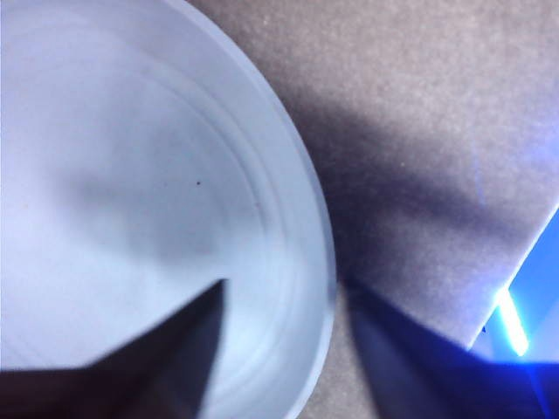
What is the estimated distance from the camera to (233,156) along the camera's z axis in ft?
0.46

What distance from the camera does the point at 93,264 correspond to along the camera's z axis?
0.17 meters

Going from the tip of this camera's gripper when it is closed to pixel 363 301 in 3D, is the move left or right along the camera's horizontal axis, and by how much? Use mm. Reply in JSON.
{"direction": "right", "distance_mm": 23}

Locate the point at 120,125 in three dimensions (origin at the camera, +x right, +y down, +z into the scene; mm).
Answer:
(-62, -32, 148)

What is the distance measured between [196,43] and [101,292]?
109 mm

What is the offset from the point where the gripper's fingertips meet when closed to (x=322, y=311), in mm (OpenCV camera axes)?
(11, 5, 11)

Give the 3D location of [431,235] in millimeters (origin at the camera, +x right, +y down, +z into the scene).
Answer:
(51, 9, 140)

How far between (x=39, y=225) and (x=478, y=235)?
6.80 inches

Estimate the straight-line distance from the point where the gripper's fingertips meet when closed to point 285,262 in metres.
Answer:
0.02

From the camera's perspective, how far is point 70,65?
145 mm

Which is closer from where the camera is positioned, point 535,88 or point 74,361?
point 535,88

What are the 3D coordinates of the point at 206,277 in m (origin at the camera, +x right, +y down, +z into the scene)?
(-0.031, 0.026, 0.154)

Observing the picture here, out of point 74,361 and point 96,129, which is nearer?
point 96,129

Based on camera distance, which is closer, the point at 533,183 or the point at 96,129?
the point at 533,183

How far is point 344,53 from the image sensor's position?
133mm

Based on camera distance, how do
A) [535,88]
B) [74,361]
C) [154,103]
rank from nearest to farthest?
[535,88], [154,103], [74,361]

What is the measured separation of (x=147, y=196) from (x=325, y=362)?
10.2cm

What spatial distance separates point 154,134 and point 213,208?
3.4 cm

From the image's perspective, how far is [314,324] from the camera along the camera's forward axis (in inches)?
3.79

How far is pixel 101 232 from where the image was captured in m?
0.16

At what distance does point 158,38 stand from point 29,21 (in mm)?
52

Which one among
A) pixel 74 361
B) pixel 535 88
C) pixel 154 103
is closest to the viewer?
pixel 535 88

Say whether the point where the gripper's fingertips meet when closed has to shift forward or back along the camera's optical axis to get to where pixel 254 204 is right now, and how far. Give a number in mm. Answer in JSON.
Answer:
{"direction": "forward", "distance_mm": 18}

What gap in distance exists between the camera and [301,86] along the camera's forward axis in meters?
0.14

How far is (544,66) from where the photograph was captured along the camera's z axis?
0.12m

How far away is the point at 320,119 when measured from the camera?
0.14 metres
